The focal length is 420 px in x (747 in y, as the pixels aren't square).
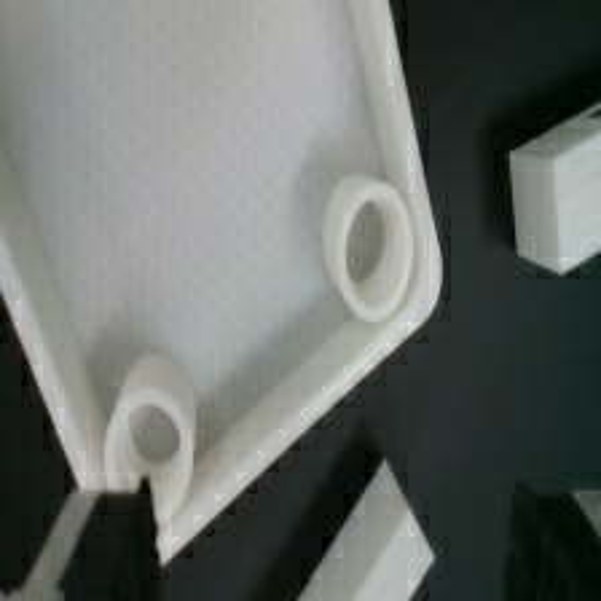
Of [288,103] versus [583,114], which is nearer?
[288,103]

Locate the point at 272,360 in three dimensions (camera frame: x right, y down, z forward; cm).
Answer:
(-1.5, 1.7, 20.1)

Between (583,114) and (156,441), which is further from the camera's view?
(583,114)

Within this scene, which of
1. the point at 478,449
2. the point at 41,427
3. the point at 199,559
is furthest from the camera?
the point at 478,449

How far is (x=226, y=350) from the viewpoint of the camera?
196mm

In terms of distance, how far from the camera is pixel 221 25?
17.7 cm

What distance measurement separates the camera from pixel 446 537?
0.235 meters

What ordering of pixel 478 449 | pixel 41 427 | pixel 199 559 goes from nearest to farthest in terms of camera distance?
pixel 41 427 → pixel 199 559 → pixel 478 449

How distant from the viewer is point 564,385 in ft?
0.783

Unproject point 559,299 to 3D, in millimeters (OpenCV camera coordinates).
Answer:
(138, 1, 231)

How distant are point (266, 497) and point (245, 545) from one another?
0.017 metres

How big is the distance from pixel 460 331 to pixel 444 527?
6.3cm

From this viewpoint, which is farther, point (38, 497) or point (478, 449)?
point (478, 449)

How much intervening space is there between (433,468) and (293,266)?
0.100 metres

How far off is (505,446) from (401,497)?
0.241ft

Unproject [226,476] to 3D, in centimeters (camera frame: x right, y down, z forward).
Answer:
(-3.3, 4.3, 18.1)

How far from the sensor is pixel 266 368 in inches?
7.90

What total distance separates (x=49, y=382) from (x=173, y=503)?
0.055 meters

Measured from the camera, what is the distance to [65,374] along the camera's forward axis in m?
0.168

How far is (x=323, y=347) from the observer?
0.204m

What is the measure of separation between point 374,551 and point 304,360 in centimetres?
5.9

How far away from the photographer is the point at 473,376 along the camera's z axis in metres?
0.226

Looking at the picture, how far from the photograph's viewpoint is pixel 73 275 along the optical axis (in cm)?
17.9
